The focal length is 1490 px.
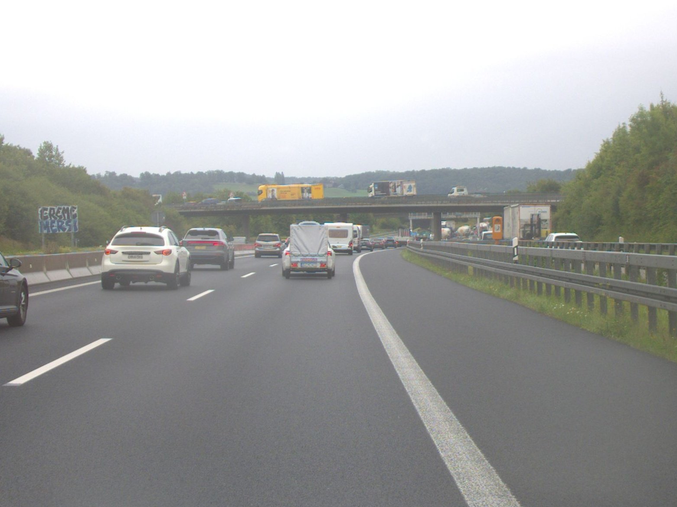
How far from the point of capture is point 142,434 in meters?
11.1

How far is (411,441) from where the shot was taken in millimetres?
10777

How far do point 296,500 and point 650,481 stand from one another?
7.55 feet

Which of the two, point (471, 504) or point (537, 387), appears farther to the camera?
point (537, 387)

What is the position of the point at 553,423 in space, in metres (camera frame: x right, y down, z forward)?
(1.73, 1.37, 12.00)

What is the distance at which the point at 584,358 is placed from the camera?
17883mm

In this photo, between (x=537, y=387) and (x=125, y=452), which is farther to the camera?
(x=537, y=387)

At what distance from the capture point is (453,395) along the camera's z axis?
13.6m

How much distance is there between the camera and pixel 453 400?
524 inches

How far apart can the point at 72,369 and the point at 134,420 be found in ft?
14.5

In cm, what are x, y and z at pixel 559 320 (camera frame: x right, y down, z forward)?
(379, 115, 2553)

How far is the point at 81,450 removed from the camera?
10251mm

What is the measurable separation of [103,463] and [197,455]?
26.8 inches

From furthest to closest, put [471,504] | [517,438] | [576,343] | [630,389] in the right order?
[576,343]
[630,389]
[517,438]
[471,504]

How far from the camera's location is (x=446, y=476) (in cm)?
921

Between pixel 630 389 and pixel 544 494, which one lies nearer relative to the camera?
pixel 544 494

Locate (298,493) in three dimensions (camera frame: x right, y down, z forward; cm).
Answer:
(-24, 141, 876)

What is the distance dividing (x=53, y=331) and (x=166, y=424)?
10690 millimetres

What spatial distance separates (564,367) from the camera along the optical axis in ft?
54.5

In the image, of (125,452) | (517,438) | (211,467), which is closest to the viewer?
(211,467)

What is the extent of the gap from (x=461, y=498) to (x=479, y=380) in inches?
260

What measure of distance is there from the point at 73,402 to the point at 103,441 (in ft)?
8.63

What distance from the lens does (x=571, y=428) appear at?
38.0 feet
